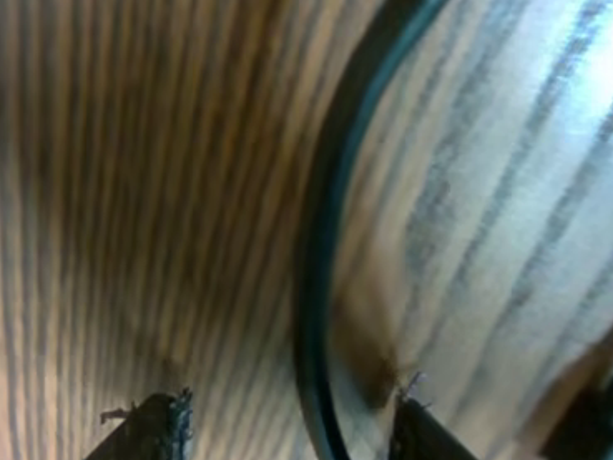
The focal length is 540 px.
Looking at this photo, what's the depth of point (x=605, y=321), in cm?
9.0 centimetres or so.
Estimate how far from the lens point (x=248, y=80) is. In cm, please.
6.8 centimetres or so.
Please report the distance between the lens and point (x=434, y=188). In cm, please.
That's 7.7 centimetres.
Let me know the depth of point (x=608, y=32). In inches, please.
Around 2.6 inches.
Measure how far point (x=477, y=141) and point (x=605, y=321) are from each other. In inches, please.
Somewhere around 1.7 inches.
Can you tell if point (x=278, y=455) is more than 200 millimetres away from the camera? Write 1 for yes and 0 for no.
0
